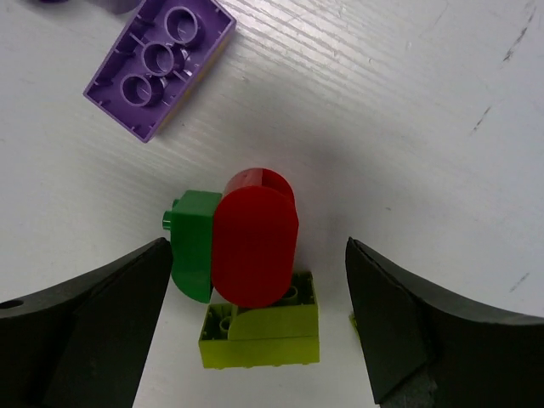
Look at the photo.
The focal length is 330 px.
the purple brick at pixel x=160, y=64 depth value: 14.0 cm
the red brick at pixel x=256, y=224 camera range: 15.0 cm
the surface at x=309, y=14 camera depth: 14.7 cm
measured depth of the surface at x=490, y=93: 15.9 cm
